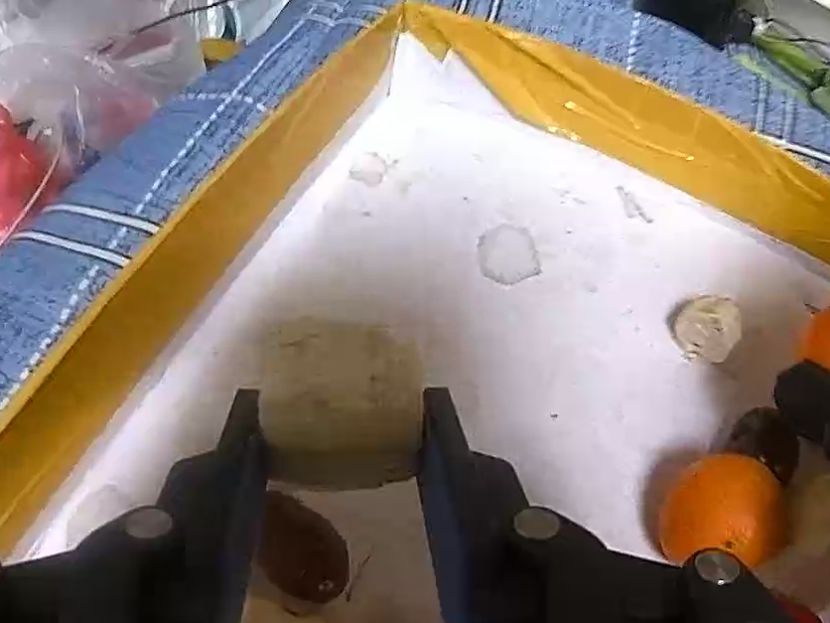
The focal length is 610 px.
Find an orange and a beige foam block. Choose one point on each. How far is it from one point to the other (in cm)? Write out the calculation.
Orange: pixel (728, 500), depth: about 11.6 cm
Beige foam block: pixel (342, 388), depth: about 10.7 cm
Gap across the image: about 10.0 cm
Depth gap = 11.6 - 10.7 = 0.9 cm
Straight-line distance = sqrt(gap across the image^2 + depth gap^2) = sqrt(10.0^2 + 0.9^2) = 10.0 cm
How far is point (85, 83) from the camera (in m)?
0.481
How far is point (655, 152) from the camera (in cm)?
20.3
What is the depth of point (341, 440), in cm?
10.4
